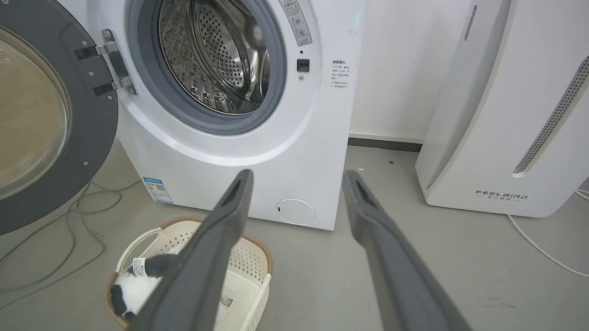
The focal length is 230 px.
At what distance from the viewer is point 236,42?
2.526 ft

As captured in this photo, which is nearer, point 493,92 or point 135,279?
point 135,279

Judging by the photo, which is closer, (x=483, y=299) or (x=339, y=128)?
(x=339, y=128)

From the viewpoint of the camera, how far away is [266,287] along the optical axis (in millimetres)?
410

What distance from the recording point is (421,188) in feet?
2.638

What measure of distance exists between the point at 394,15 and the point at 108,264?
1162 mm

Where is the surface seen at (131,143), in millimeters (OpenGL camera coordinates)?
(-447, 54, -617)

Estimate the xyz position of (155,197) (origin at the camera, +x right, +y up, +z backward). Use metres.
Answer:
(-0.466, -0.117, -0.757)

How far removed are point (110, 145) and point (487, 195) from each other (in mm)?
1034

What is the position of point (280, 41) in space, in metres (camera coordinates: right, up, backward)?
(-0.023, 0.216, -0.397)

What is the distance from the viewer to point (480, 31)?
0.495 meters

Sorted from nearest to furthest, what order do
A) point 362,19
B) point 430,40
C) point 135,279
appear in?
point 362,19
point 135,279
point 430,40

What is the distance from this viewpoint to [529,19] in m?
0.394

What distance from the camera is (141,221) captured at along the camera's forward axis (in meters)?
0.744

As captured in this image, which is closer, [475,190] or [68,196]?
[68,196]

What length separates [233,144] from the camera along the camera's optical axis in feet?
1.837

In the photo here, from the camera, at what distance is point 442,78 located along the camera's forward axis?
31.73 inches

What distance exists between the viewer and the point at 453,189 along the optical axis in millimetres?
683

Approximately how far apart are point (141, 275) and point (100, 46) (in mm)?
462

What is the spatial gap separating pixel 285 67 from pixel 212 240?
1.339ft

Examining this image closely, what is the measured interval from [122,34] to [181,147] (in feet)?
0.894

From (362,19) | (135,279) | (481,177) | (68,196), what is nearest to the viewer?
(362,19)

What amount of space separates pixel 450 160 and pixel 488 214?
281mm
